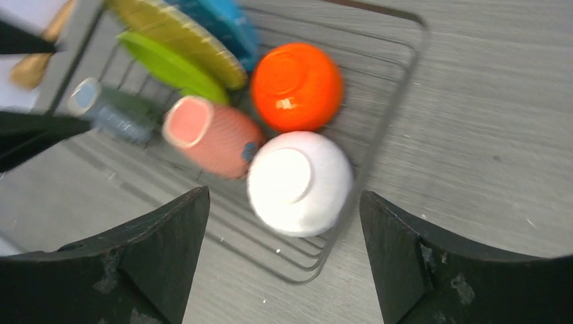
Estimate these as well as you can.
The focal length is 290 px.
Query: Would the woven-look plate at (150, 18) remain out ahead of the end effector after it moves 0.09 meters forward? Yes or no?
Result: Yes.
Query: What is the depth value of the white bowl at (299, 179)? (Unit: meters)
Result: 0.273
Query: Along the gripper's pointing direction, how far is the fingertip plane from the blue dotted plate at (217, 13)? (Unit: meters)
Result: 0.202
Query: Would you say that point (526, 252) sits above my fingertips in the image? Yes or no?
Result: No.
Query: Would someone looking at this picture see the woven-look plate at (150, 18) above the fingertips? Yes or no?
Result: Yes.
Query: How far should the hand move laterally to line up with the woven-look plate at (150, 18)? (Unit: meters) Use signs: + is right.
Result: -0.139
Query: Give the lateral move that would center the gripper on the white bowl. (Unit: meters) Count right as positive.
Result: +0.013
